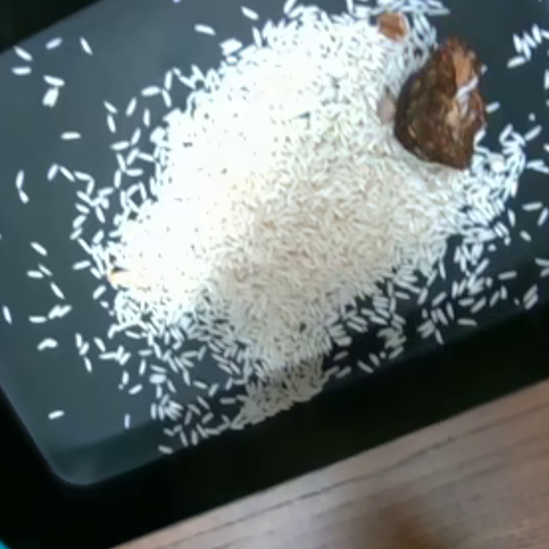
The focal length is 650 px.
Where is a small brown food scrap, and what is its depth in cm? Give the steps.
Location: (440, 113)
Endpoints: (423, 159), (465, 46)
Size in the image = √((465 - 423)² + (159 - 46)²) = 121 px
Physical size ≈ 3.9 cm
Depth = focal length × physical size / size in the image = 650 × 3.9 / 121 = 21.0 cm
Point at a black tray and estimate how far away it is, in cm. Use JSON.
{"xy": [70, 494], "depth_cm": 27.5}
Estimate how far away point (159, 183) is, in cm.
23.6
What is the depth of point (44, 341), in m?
0.258
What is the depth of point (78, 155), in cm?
23.5
